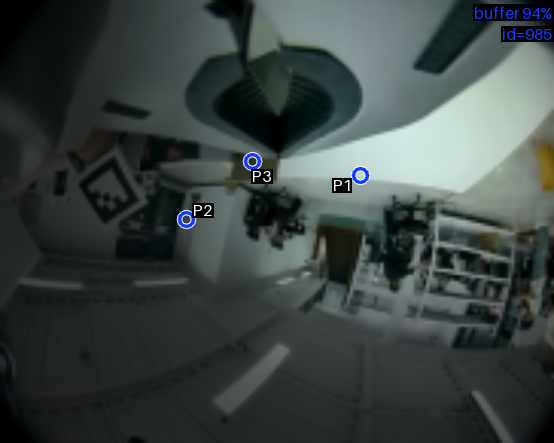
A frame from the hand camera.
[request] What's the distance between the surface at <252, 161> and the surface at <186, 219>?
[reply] 4.86 meters
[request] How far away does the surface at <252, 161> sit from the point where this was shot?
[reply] 0.19 meters
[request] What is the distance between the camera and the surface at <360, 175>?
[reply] 0.39 meters
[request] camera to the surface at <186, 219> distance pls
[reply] 4.18 meters
